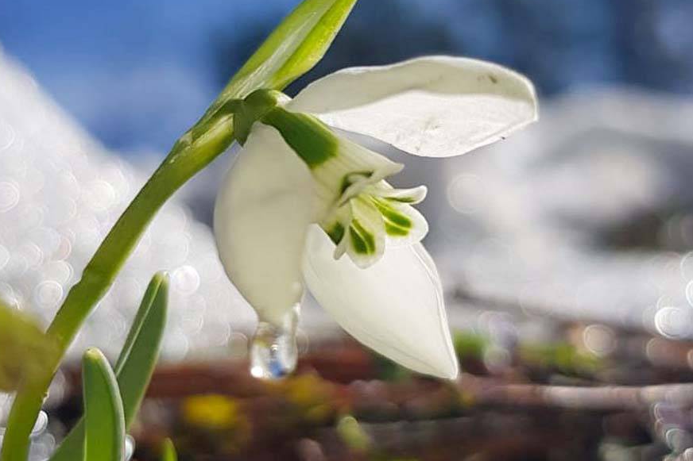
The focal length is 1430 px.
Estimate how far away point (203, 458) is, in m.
0.193
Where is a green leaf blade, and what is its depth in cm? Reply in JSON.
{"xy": [71, 451], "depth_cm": 13.6}
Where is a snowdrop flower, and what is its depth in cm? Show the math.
Position in the image: (354, 202)
Endpoints: (257, 373), (439, 56)
Size in the image = sqrt((439 - 257)^2 + (373 - 56)^2) = 366 px
Real size ≈ 3.2 cm
Depth = focal length * real size / size in the image = 1430 * 3.2 / 366 = 12.5 cm
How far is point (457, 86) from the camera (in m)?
0.118
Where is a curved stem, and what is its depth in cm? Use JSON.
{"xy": [77, 314], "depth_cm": 12.5}
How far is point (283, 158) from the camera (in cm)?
12.3
